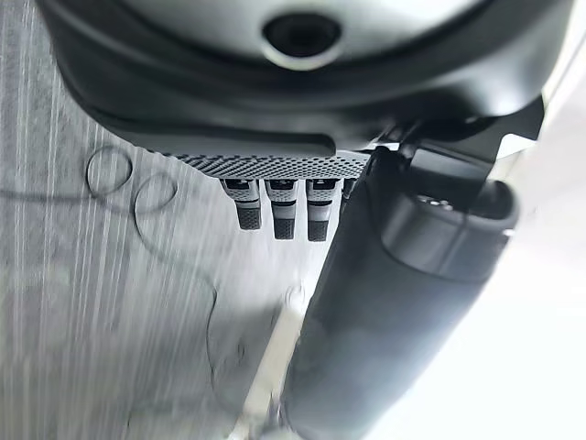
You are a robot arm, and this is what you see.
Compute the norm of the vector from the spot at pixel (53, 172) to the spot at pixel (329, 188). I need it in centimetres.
About 60.6cm apart.

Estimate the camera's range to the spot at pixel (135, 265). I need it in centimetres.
About 73.5cm from the camera.

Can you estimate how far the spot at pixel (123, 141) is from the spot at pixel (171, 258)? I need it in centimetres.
It comes to 36.3cm.

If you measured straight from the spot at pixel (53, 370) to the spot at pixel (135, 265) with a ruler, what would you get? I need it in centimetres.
It comes to 32.7cm.

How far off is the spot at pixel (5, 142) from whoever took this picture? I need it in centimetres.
The spot at pixel (5, 142) sits about 43.4cm away.

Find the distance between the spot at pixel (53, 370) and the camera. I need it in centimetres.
I'd estimate 69.5cm.

